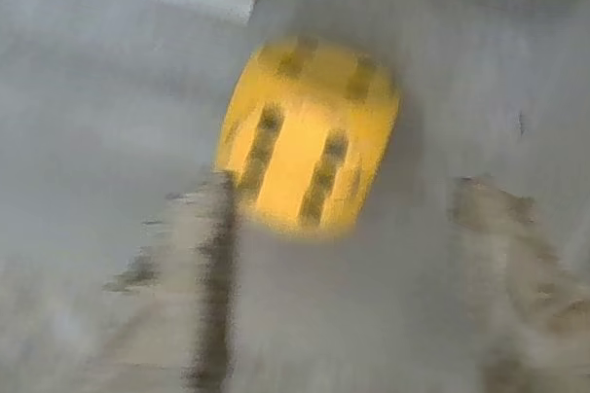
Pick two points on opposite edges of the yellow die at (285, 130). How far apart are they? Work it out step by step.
Real span ≈ 5.3 cm
Edge pixels: (227, 109), (381, 164)
Span in the image = √((381 − 227)² + (164 − 109)²) = 164 px
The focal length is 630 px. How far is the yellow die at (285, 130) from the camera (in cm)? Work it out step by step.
Distance = focal length × real span ÷ span in the image = 630 × 5.3 ÷ 164 = 20.4 cm
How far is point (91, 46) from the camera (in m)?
0.257
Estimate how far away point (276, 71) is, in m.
0.198
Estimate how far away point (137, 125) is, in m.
0.271
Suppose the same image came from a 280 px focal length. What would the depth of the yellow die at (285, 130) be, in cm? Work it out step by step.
Distance = focal length × real span ÷ span in the image = 280 × 5.3 ÷ 164 = 9.0 cm
